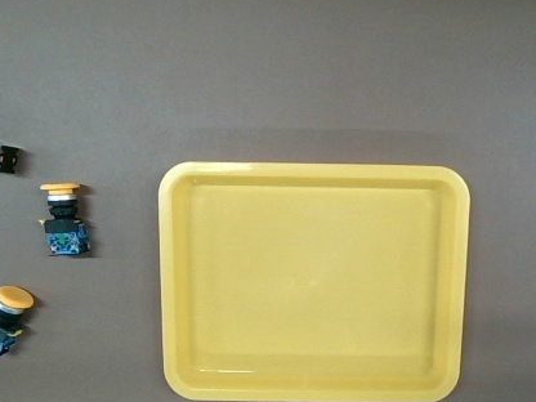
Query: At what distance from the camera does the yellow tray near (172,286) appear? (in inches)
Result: 21.4
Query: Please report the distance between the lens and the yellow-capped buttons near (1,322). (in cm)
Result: 54.7
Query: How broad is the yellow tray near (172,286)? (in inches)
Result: 13.1
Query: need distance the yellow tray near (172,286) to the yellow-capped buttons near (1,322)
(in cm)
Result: 19.5
